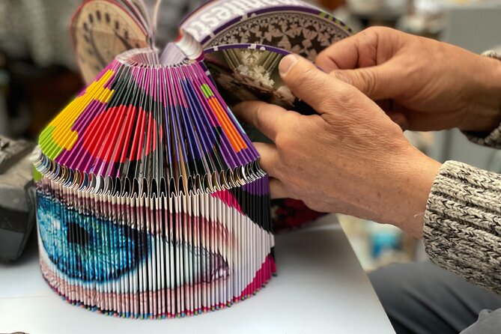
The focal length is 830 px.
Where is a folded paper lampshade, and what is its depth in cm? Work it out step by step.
Position in the image: (152, 194)
Endpoints: (123, 55), (177, 315)
Span in the image = √((177 − 123)² + (315 − 55)²) = 266 px
Actual span ≈ 21.5 cm
Distance from the camera = focal length × actual span / span in the image = 830 × 21.5 / 266 = 67.1 cm
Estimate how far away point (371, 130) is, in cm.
67.8
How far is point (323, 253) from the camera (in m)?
0.779
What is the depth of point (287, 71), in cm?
68.8
